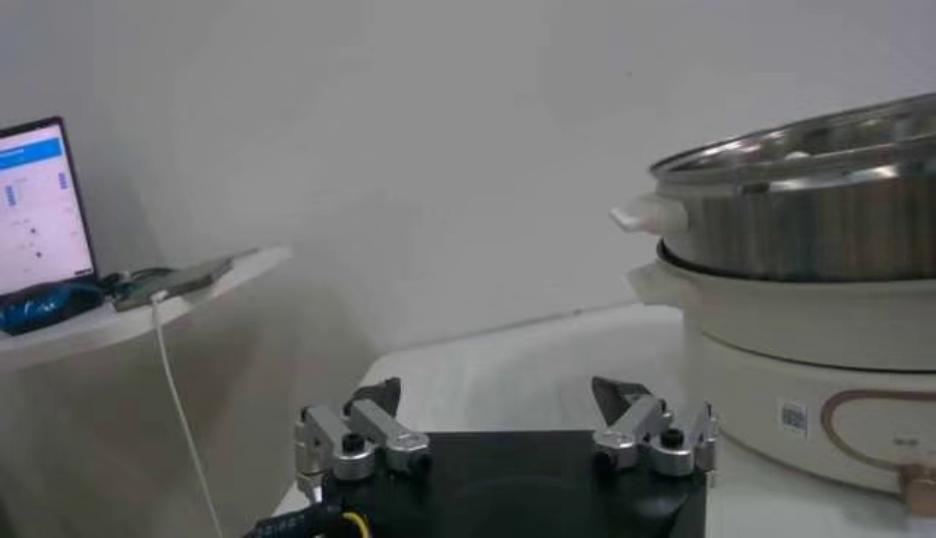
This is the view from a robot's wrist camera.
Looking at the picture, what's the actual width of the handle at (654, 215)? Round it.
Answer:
6 centimeters
